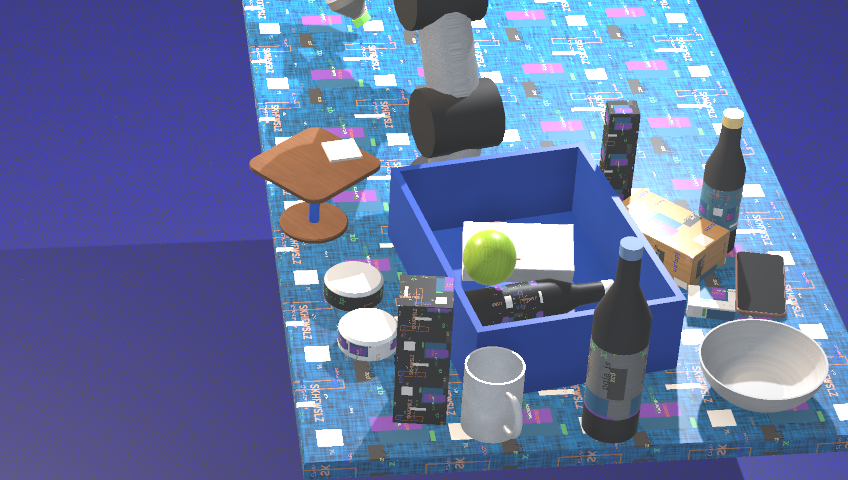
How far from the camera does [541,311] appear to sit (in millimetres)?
3134

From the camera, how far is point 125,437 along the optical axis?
3903 millimetres

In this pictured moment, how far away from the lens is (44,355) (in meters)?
4.076

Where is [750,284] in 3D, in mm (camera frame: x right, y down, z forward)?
(477, 65, 3258)

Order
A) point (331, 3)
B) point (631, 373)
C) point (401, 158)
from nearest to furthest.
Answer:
1. point (631, 373)
2. point (401, 158)
3. point (331, 3)

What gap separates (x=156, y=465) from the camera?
3.847 meters

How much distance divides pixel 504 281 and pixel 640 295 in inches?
14.28

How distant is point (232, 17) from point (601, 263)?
6.593 feet

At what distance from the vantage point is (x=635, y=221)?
3.285 meters

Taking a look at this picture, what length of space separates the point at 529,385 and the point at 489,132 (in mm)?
461

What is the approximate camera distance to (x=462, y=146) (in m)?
3.327

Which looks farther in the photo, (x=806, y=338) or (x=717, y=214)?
(x=717, y=214)

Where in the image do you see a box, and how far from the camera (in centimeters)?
(423,349), 290.7 centimeters

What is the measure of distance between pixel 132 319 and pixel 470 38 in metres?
1.145

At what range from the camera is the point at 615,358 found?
9.466ft

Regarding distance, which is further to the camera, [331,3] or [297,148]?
[331,3]

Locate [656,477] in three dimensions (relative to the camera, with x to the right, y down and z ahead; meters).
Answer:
(0.405, 0.413, 3.883)

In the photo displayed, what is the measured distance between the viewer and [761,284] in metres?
3.260
